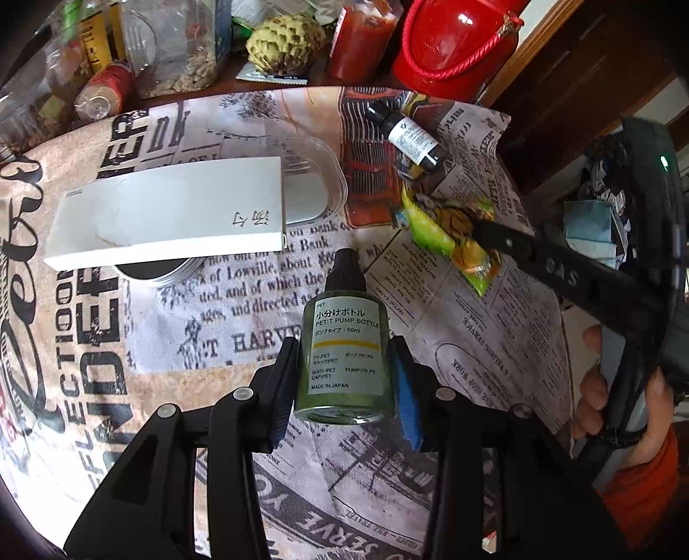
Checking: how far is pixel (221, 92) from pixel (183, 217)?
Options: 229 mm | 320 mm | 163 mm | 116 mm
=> 163 mm
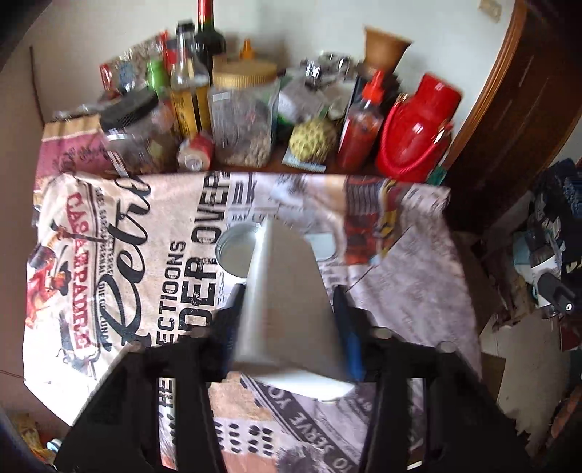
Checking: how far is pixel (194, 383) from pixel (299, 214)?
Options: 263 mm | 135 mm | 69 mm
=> 263 mm
